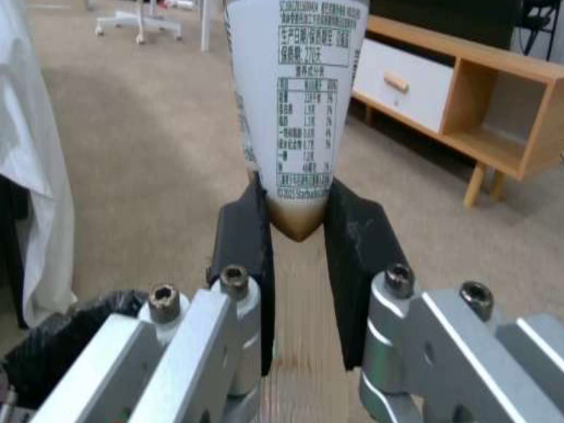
What's the camera depth reading for pixel (511,188) (cm)? Roughly is fine. Answer in a sentence.
The depth at pixel (511,188) is 153cm.

What's the camera depth reading for pixel (105,199) (cm)? Roughly is fine. Answer in a sentence.
The depth at pixel (105,199) is 105cm.

What's the camera depth reading for pixel (148,41) (cm)? Roughly is fine. Answer in a sentence.
The depth at pixel (148,41) is 265cm.

What's the camera depth reading for pixel (455,151) (cm)? Roughly is fine. Answer in a sentence.
The depth at pixel (455,151) is 174cm.

What's the camera depth reading for pixel (70,82) (cm)? Roughly is fine. Answer in a sentence.
The depth at pixel (70,82) is 179cm.

What's the camera depth reading for pixel (530,256) (cm)? Roughly is fine. Answer in a sentence.
The depth at pixel (530,256) is 116cm.

what is distance of pixel (527,32) to the camera
Give it in cm. Roughly is fine. Answer in a sentence.
The picture puts pixel (527,32) at a depth of 302cm.

If I drew a straight line from pixel (511,188) to pixel (455,151), how long would it be (cm)? Roughly is fine. Answer in a sentence.
The distance separating pixel (511,188) and pixel (455,151) is roughly 29cm.

